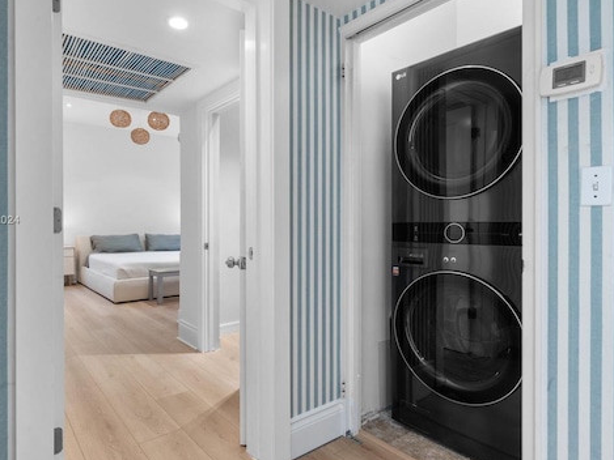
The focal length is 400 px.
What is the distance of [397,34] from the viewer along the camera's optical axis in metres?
2.42

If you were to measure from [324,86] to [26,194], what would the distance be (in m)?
1.42

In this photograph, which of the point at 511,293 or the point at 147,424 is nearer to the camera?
the point at 511,293

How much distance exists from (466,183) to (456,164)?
111 millimetres

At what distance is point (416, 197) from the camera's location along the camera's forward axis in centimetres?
208

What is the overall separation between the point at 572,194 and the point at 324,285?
1.10m

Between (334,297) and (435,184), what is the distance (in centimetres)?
75

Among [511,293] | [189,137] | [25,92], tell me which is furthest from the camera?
[189,137]

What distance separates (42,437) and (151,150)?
23.3 ft

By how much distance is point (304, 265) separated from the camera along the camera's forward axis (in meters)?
1.93

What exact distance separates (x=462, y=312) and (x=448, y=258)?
0.26 meters

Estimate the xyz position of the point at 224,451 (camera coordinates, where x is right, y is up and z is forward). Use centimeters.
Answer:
(-40, -107, 190)

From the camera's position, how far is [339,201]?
2.10m

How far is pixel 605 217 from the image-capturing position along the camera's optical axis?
130cm

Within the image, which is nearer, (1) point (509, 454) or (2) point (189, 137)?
(1) point (509, 454)

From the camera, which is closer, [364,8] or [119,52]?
[364,8]

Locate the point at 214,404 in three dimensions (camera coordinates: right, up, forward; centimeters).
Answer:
(-57, -106, 239)

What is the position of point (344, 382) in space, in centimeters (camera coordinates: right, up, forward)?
(19, -80, 213)

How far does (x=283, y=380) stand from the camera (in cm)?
181

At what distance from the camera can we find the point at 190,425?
2125 millimetres

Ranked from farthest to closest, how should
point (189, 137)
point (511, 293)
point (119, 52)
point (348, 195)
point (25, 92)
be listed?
point (189, 137) > point (119, 52) > point (348, 195) > point (511, 293) > point (25, 92)

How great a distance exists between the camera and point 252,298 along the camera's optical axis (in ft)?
6.16

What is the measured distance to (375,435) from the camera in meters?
2.12
